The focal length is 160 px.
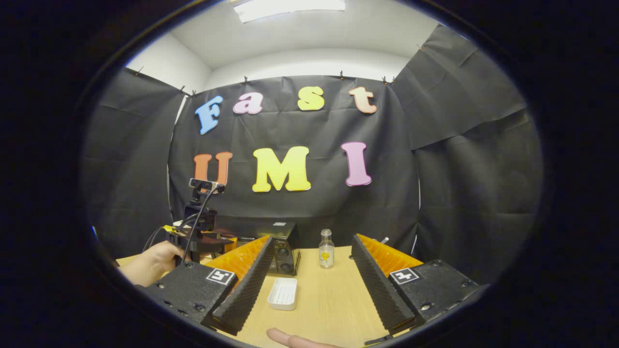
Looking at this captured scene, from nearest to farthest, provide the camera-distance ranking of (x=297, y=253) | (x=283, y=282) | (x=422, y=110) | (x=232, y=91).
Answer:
(x=283, y=282)
(x=297, y=253)
(x=422, y=110)
(x=232, y=91)

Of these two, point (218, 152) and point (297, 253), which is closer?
point (297, 253)

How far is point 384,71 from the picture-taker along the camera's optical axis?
159.6 cm

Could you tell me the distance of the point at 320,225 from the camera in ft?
3.017

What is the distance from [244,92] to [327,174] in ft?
3.559

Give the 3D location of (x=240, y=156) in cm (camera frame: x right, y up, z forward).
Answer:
(-47.6, 16.3, 97.2)

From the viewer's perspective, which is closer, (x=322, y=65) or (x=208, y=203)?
(x=208, y=203)

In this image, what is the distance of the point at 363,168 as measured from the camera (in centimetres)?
97.2

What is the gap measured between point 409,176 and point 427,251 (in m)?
0.625

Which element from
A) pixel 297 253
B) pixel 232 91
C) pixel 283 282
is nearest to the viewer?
pixel 283 282

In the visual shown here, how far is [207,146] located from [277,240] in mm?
991

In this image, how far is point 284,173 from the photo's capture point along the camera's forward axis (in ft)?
3.188

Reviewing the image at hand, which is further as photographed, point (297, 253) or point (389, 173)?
point (389, 173)

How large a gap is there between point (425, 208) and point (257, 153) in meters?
1.218

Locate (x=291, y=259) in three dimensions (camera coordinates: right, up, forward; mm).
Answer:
(-65, -316, 458)

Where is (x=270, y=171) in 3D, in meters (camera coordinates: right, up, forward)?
(-0.259, 0.041, 0.970)

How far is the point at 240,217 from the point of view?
90.9 cm

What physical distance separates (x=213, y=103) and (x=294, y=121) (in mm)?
824

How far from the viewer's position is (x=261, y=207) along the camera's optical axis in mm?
929

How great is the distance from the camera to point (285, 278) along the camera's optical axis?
1.452 feet

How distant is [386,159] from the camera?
0.992 metres

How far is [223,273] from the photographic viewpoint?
0.064 meters

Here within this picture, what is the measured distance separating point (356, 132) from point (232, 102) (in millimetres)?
1047
